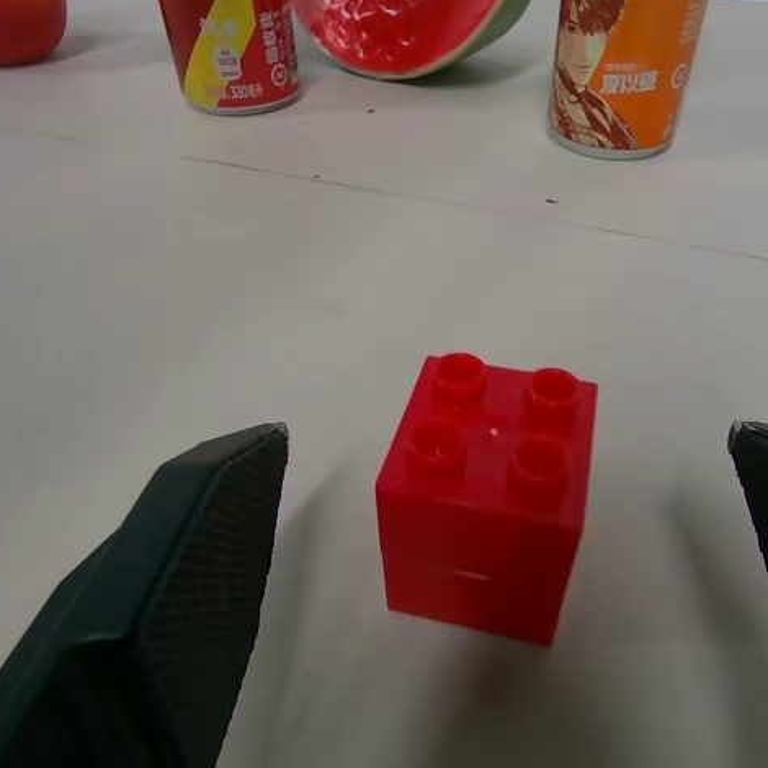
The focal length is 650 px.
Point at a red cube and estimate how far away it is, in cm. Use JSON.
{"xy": [491, 495], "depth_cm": 9.6}
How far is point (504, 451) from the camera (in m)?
0.103
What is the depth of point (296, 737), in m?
0.105
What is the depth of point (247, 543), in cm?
8.1
